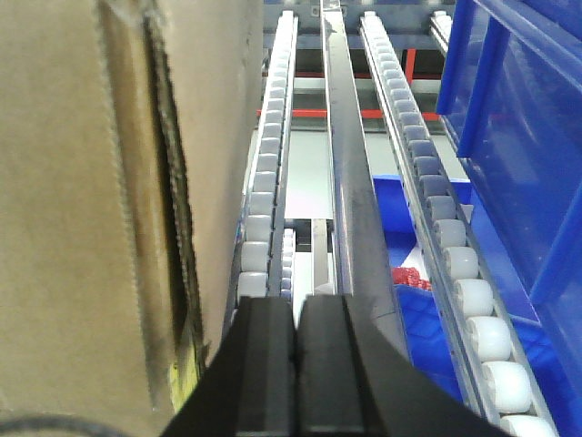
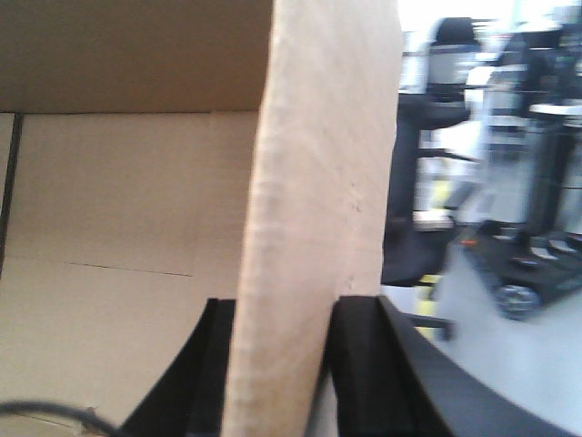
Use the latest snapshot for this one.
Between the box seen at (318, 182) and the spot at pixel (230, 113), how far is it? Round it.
Estimated: 11 in.
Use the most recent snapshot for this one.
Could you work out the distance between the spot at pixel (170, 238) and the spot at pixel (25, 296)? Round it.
Approximately 6 in.
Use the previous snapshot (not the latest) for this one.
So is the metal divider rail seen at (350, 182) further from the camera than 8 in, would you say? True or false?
true
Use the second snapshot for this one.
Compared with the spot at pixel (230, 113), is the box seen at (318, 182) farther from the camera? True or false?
false
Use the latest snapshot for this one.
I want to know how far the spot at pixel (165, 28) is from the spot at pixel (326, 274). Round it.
Close to 7 in.
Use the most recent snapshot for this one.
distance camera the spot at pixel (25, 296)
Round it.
Looks like 15 in.
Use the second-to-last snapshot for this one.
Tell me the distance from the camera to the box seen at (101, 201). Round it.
I'd say 4 in.
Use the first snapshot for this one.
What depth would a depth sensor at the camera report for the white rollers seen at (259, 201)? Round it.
18 in from the camera.
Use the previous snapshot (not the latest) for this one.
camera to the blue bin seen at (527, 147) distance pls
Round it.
13 in, roughly.
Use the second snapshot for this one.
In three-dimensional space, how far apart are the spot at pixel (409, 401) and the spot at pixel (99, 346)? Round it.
Roughly 14 in in a straight line.
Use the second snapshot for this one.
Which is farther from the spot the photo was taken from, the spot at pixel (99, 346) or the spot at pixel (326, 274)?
I think the spot at pixel (99, 346).
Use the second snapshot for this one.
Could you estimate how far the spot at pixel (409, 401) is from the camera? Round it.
That's 3 in.
